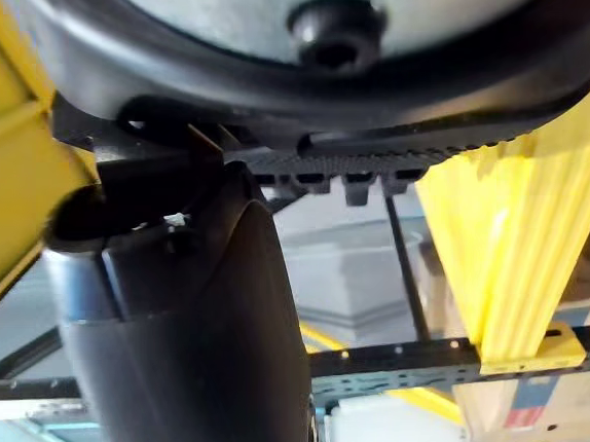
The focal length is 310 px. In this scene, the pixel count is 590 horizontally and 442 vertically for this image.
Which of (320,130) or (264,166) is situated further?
(264,166)

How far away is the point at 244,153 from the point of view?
8.6 cm

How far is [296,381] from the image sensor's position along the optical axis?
82 millimetres

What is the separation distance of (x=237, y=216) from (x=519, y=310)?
27.4 cm

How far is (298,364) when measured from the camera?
86 millimetres

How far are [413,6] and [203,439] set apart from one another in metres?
0.085

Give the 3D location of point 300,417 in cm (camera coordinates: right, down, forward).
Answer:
(0.1, 5.1, 8.1)

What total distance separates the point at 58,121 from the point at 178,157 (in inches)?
1.23

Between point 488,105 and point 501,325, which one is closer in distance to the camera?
point 488,105

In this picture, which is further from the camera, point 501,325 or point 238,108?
point 501,325

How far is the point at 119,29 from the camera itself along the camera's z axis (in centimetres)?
5.4

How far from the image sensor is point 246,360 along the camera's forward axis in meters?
0.064

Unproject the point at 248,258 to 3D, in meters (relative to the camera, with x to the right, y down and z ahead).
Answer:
(-0.011, 0.008, 0.071)

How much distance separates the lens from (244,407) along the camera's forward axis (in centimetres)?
6.4

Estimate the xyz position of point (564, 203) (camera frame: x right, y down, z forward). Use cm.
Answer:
(13.6, -0.9, 15.3)

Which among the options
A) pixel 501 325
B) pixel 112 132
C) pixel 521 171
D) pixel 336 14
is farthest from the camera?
pixel 501 325

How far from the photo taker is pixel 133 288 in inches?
2.07

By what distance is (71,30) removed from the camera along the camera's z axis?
0.054 meters

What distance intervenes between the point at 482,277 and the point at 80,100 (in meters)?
0.246

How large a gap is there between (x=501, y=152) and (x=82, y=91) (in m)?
0.186

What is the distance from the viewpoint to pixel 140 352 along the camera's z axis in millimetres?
54

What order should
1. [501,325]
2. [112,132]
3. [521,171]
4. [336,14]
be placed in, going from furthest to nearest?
1. [501,325]
2. [521,171]
3. [112,132]
4. [336,14]
